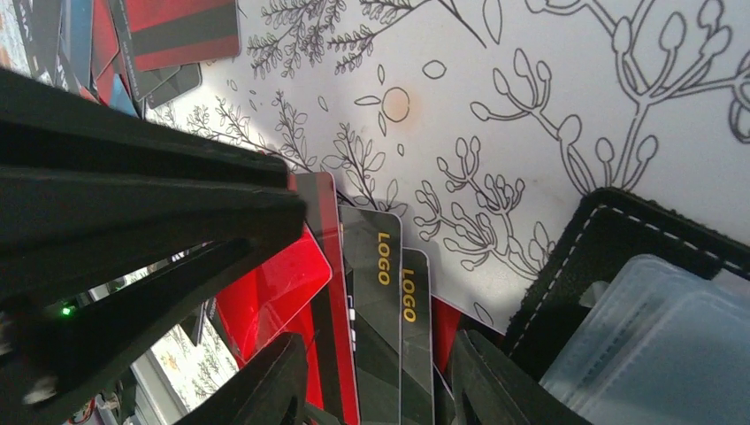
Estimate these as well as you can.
Q: What is the depth of the black VIP card located at <415, 350> relative to the card holder located at <621, 227>, as seen from the camera: farther or closer?
A: Farther.
Q: If the robot picked up the black VIP card located at <415, 350>, would it need to carry it left or right to reach the card holder located at <621, 227>?
A: Right.
Q: Moving the card holder located at <621, 227> toward the black VIP card located at <415, 350>: up or down, as seen in the picture?
A: Down.
